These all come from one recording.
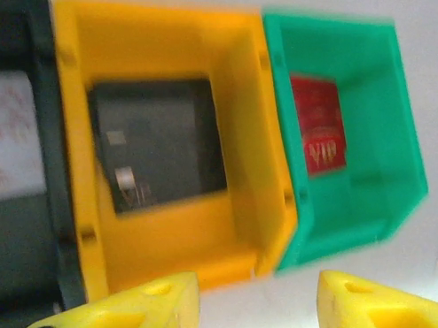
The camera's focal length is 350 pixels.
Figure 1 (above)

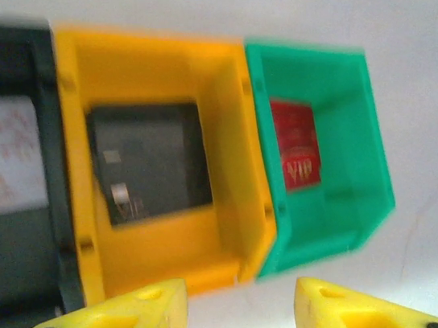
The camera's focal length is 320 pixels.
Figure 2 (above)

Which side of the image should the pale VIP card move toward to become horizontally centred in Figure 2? right
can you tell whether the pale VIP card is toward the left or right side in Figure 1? left
